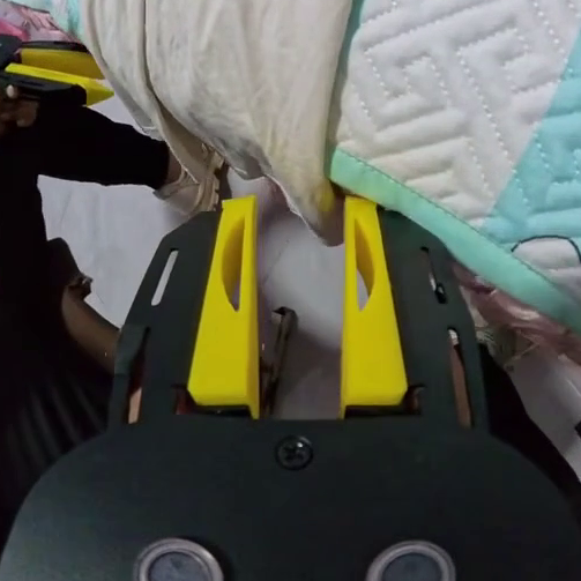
Taking depth into account, point x=354, y=67 and point x=384, y=272 are 7 cm apart.
Point x=384, y=272 appears at a camera distance of 9 cm.
The distance separating point x=183, y=73 and point x=505, y=147 is roughly 15 cm.
Along the camera's viewing axis, point x=183, y=73 is 13 cm out.
Weighing point x=505, y=147 against point x=135, y=71 for camera distance, the nearer is point x=505, y=147.
The camera is separated from point x=408, y=65 by 8 cm.
Of point x=356, y=476 and point x=354, y=67, the more distant from the viewpoint is point x=354, y=67.
